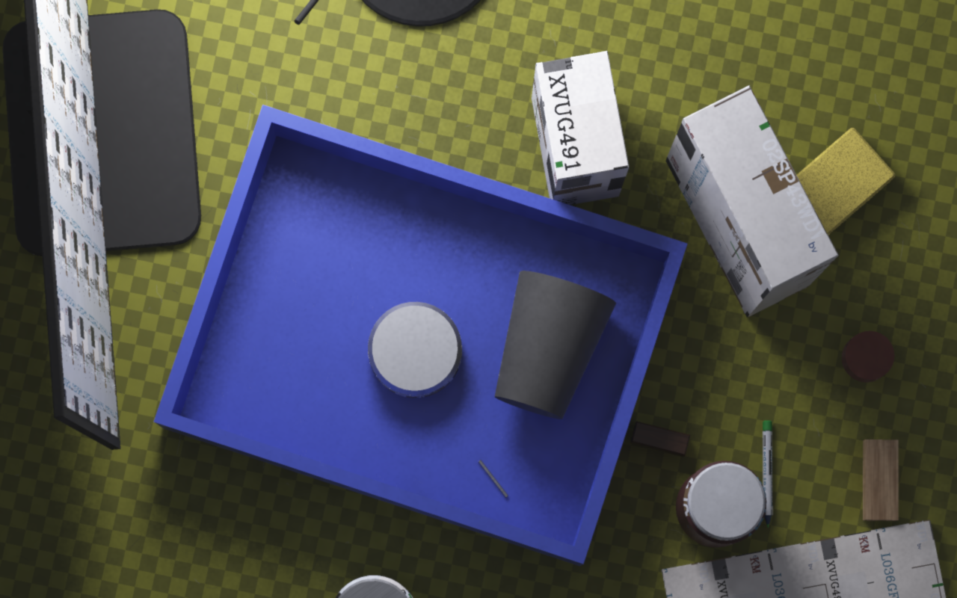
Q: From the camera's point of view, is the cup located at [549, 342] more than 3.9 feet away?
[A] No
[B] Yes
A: [B]
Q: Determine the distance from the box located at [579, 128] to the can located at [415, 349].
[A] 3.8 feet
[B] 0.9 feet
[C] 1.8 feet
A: [B]
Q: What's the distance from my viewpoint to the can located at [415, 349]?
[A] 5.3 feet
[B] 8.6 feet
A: [B]
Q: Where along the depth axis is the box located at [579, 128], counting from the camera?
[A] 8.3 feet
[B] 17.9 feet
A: [A]
